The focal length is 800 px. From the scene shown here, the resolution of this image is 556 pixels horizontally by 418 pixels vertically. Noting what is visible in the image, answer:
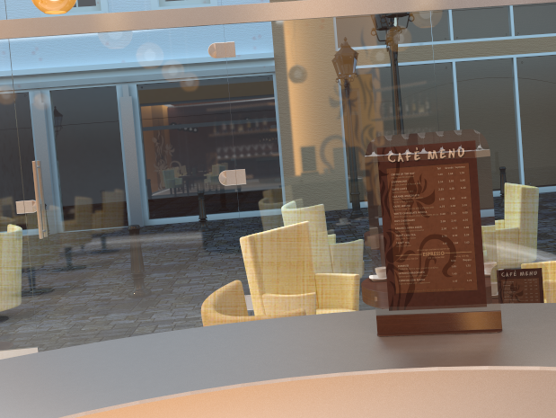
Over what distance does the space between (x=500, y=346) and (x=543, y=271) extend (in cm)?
147

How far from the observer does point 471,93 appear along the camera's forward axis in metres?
6.25

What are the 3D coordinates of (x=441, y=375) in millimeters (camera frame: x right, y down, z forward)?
(287, 292, 1392)

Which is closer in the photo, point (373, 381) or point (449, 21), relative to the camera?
point (373, 381)

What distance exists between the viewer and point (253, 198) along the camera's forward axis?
20.8 feet

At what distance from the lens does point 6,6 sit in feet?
20.5

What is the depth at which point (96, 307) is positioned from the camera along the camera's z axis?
6418 millimetres

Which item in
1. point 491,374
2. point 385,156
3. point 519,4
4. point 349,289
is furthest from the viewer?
point 519,4

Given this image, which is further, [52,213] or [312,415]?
[52,213]

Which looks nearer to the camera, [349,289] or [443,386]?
[443,386]

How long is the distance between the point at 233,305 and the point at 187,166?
3.44 metres

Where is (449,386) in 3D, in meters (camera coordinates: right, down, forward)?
(0.30, 0.31, 1.39)

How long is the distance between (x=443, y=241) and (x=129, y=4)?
512 centimetres

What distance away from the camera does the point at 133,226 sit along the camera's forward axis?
20.9 feet

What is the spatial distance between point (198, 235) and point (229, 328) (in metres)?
4.53

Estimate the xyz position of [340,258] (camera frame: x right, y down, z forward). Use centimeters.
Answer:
(50, 39, 637)

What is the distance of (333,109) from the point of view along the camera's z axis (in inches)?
247

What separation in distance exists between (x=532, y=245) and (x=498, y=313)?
197 inches

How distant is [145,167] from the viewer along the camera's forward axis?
6330mm

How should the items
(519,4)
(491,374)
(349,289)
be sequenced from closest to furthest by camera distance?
(491,374) → (349,289) → (519,4)

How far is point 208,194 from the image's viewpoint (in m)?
6.34

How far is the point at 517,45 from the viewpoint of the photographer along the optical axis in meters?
6.22

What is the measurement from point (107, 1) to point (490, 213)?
521cm
